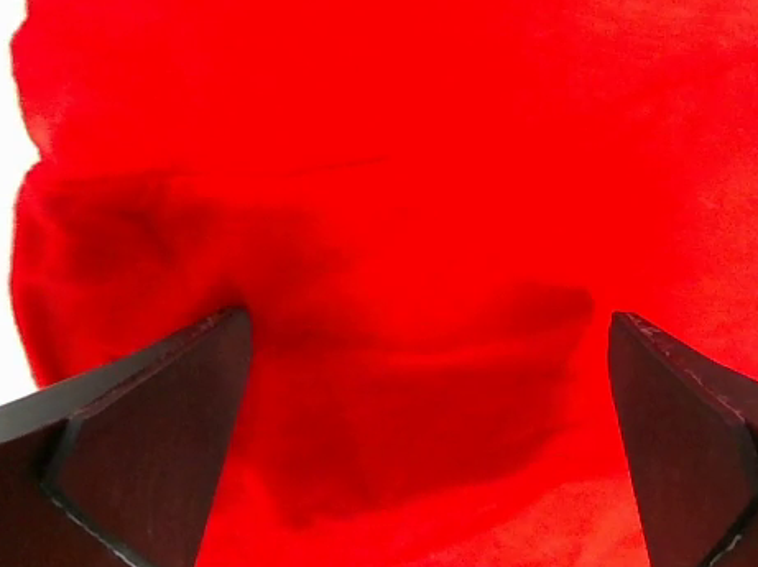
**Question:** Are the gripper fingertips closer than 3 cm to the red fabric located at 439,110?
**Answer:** no

